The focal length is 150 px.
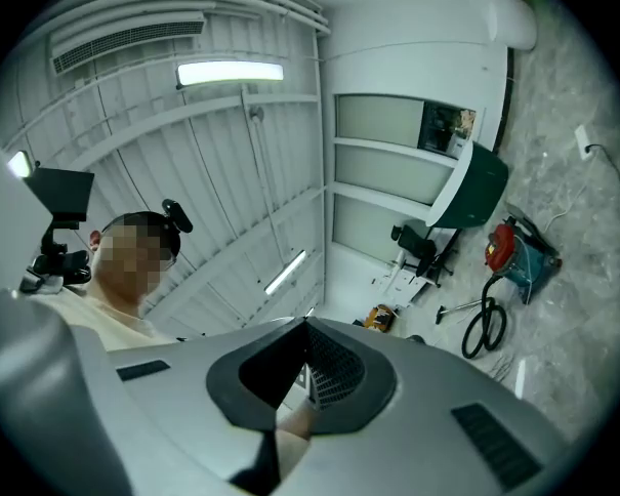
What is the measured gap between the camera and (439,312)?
1645 millimetres

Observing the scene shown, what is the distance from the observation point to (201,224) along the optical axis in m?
1.631

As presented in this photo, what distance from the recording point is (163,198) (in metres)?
1.155

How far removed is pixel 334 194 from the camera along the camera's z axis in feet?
11.354

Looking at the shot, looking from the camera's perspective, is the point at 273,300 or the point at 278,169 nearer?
the point at 278,169

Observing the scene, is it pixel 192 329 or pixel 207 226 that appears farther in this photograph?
pixel 192 329

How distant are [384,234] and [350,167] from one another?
1608mm

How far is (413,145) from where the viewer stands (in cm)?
193.6

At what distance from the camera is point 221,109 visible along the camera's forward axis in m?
1.199

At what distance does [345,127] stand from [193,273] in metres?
3.405

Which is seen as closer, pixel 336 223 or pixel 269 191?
pixel 269 191

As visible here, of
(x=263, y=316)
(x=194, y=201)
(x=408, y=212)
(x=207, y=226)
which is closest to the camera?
(x=194, y=201)

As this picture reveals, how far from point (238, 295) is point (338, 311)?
5.005 meters

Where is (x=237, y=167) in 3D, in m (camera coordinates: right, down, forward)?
(-0.911, -1.011, 1.705)

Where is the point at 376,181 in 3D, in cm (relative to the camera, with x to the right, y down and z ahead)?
(128.0, -125.5, 271.6)

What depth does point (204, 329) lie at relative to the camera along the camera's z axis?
2172 millimetres

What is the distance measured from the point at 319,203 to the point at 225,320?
10.244 ft

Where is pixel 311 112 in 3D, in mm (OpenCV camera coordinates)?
(37, -2389, 2206)

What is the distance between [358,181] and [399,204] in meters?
0.930

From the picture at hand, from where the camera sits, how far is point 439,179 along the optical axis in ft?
6.513

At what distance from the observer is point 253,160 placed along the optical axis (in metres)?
1.841

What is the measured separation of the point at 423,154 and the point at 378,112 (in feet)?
3.231

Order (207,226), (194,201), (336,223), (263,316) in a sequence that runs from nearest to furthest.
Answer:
(194,201) < (207,226) < (263,316) < (336,223)
